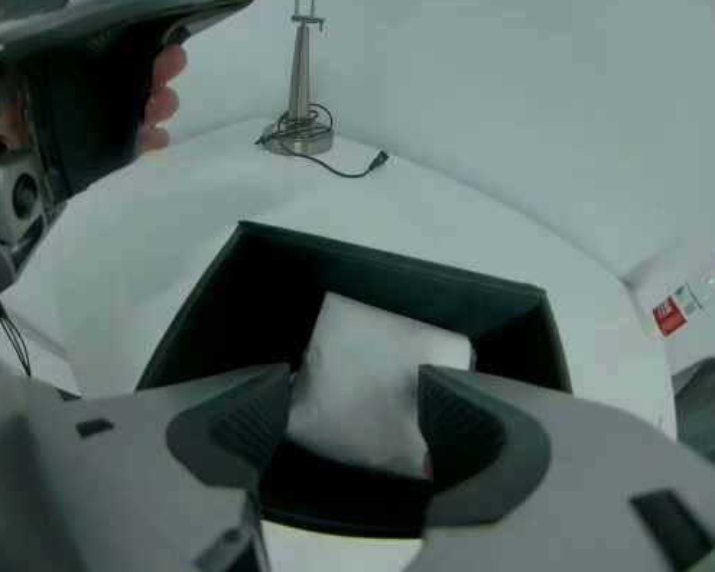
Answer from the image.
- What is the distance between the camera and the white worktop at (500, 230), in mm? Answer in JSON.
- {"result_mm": 322}
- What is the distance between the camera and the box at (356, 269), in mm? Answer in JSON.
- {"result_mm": 116}
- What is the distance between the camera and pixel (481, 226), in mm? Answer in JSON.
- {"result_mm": 319}
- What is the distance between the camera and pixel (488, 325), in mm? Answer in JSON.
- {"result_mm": 129}
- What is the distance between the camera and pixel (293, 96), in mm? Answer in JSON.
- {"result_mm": 308}
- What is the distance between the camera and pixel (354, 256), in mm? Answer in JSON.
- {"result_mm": 111}
